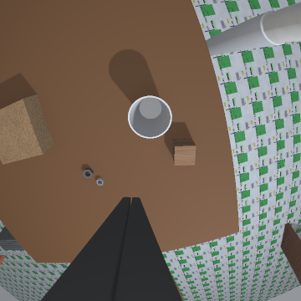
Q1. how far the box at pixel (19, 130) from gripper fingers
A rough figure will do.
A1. About 17 in

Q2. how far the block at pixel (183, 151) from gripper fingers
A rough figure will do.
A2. About 14 in

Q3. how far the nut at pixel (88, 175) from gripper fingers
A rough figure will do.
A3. About 18 in

